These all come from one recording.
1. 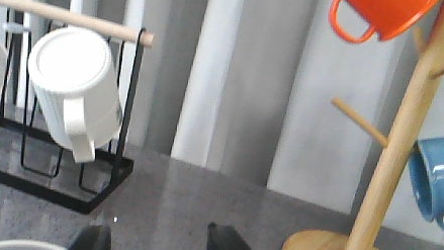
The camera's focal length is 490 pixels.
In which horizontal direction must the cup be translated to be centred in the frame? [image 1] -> right
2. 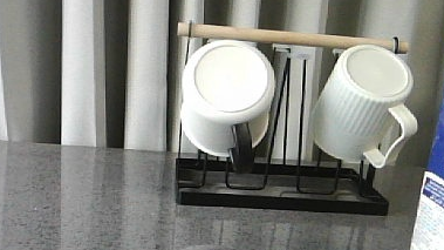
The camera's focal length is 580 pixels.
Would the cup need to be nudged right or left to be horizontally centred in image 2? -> left
